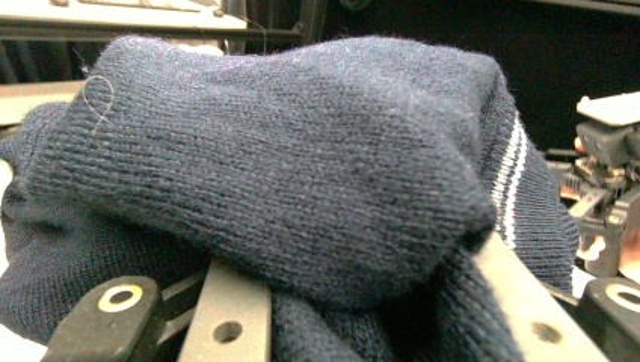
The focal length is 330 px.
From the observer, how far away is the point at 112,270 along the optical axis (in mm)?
83

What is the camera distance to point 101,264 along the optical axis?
8.3cm

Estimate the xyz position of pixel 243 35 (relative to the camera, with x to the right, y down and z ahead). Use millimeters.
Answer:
(-295, -563, 1257)

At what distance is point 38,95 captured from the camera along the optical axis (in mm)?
1295

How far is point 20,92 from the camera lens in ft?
4.118

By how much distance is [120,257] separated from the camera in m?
0.082

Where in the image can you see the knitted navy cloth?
(287,189)

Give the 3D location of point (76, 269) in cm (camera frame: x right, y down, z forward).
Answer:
(-6.3, 2.3, 8.4)

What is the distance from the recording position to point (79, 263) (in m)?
0.084

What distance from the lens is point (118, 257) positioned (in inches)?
3.24

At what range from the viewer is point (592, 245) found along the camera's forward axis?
0.867 ft

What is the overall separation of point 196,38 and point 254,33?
244 mm
